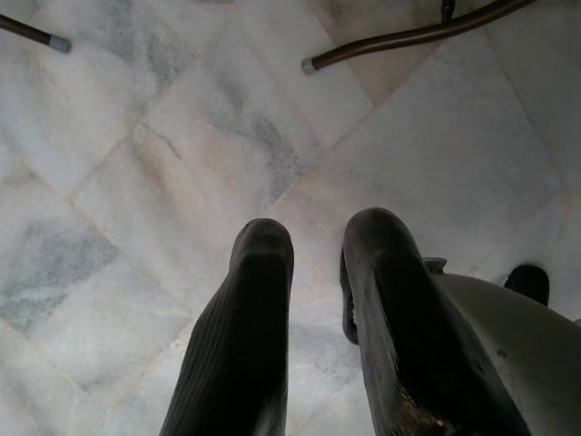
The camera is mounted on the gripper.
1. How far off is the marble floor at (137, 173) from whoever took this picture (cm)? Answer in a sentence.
It's about 67.7 centimetres away.
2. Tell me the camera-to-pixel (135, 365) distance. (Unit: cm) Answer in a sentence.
Pixel (135, 365) sits about 69.9 centimetres away.
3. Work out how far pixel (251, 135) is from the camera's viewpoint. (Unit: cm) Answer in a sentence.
Pixel (251, 135) sits about 66.2 centimetres away.
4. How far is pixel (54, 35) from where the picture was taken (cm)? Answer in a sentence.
Pixel (54, 35) sits about 65.9 centimetres away.
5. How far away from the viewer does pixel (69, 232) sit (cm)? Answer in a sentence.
It's about 69.0 centimetres away.
